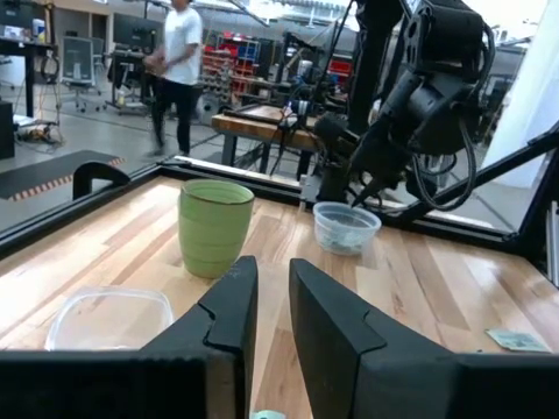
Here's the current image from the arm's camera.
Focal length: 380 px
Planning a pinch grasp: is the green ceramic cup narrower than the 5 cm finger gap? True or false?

false

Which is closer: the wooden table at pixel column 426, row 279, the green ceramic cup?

The green ceramic cup is closest.

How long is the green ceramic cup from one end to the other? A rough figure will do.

It's about 13 cm long.

